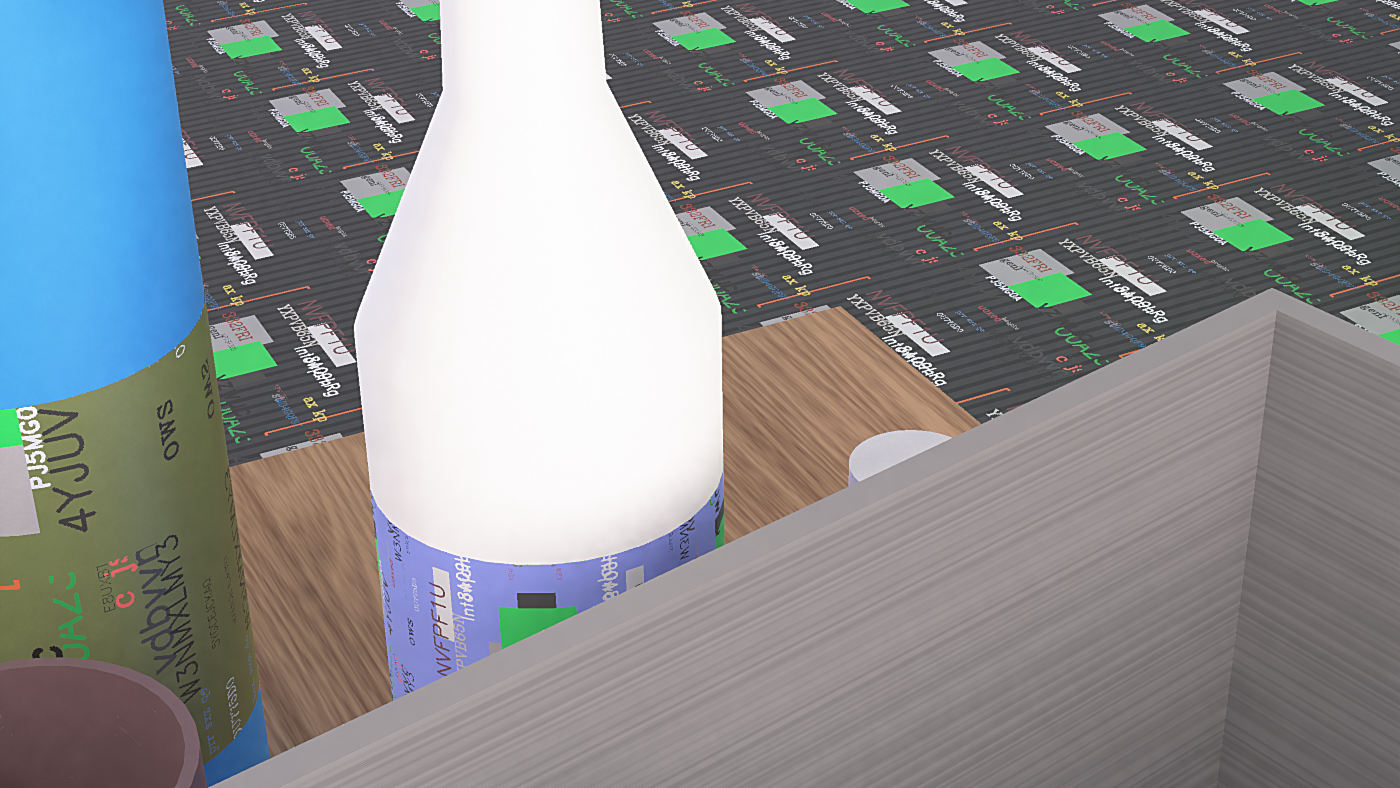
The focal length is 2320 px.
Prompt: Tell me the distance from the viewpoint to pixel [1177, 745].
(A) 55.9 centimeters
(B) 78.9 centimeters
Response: A

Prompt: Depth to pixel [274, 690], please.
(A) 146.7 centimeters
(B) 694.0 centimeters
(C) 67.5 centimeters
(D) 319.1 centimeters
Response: C

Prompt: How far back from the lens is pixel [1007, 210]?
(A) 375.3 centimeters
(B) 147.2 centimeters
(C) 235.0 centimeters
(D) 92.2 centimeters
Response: C

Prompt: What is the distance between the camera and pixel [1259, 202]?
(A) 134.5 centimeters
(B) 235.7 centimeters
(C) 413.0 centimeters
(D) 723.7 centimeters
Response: B

